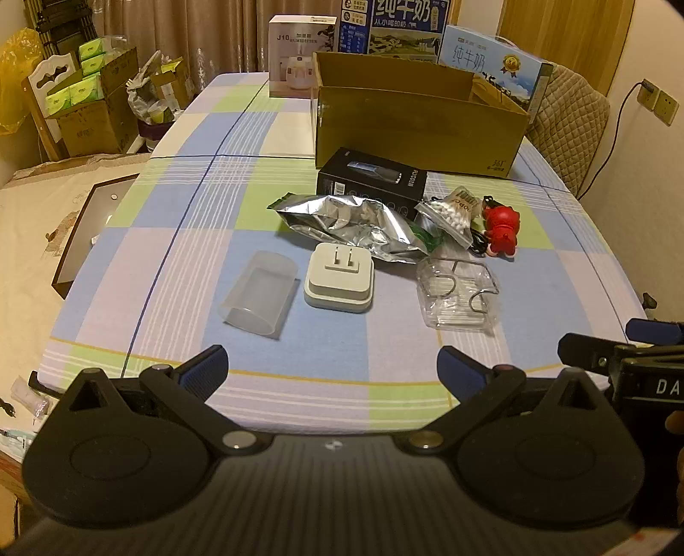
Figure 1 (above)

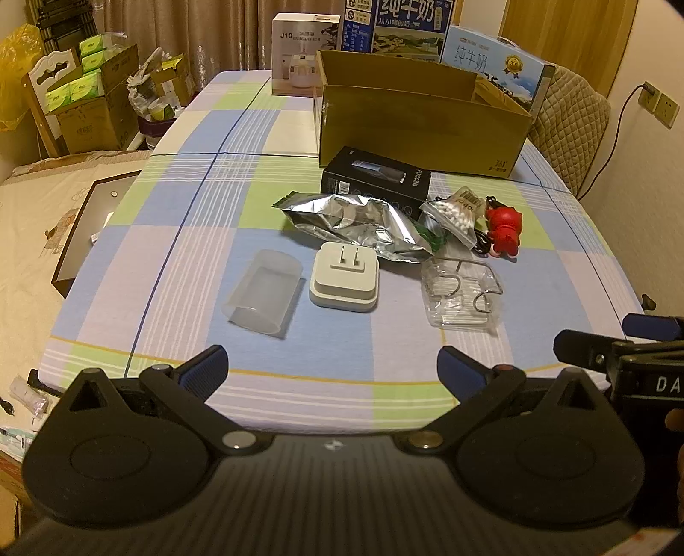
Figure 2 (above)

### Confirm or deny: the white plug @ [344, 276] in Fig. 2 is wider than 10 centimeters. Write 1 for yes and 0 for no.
0

